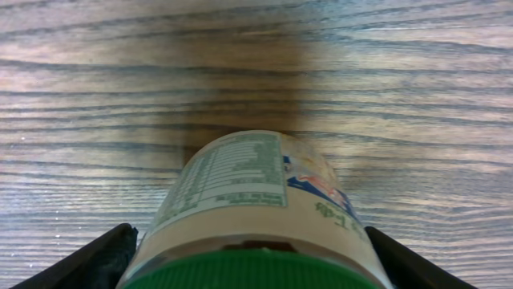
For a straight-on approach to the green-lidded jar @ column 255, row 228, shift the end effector 1 mm right and 32 mm up.
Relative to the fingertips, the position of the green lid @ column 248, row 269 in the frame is lower.
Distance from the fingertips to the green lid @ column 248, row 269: 49 mm.
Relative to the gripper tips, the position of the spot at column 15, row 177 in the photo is higher.
